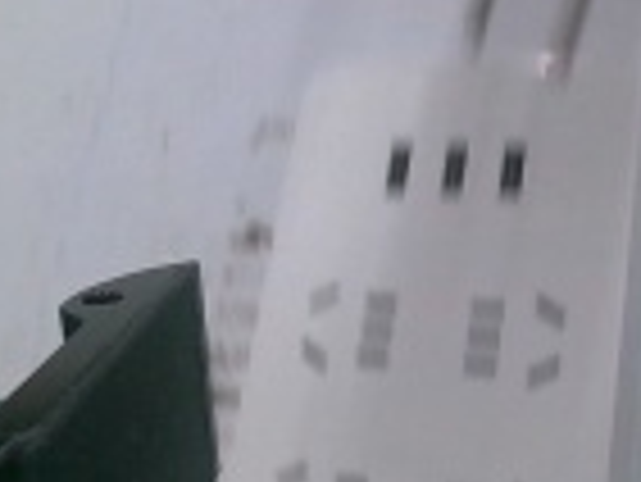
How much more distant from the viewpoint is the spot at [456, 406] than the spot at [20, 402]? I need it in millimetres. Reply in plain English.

My estimate is 129mm.

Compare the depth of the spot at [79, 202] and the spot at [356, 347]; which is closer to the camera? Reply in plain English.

The spot at [356, 347] is closer.

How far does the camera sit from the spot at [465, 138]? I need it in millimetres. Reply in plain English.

The depth is 235mm.

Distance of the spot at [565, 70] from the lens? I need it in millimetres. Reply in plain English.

232mm, roughly.

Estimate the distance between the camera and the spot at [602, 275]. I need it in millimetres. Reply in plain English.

I'd estimate 210mm.

